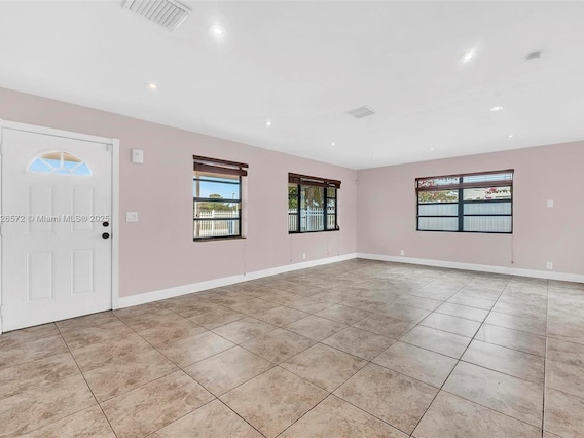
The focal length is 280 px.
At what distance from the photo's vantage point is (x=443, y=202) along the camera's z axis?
258 inches

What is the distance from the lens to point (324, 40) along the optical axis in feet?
7.27

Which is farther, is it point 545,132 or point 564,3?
point 545,132

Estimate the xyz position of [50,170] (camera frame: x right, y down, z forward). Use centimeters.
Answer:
(-276, -56, 342)

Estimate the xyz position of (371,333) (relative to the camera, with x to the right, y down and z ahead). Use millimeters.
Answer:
(835, 1194, 2921)

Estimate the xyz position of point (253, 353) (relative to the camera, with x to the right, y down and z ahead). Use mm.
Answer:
(-339, 1203, 2570)

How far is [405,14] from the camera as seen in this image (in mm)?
1910

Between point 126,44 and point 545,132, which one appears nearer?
point 126,44

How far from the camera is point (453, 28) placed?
6.63 ft

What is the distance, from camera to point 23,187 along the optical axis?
3.25 metres

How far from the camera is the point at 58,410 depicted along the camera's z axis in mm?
1891

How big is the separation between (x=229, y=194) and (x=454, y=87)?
3.80m

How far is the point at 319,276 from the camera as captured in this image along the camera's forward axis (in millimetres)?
5701

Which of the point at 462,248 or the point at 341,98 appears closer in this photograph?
the point at 341,98

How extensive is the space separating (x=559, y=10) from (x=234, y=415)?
3.38m

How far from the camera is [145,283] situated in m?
4.07

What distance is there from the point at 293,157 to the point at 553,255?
17.9 feet

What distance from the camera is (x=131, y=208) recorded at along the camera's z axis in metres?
3.96

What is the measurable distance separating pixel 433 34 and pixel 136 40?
7.52 ft

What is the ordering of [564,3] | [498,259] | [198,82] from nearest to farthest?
[564,3] → [198,82] → [498,259]

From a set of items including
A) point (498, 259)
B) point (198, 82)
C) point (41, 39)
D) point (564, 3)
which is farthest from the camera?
point (498, 259)

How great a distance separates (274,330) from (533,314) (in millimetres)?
3223

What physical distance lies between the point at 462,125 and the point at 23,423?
216 inches
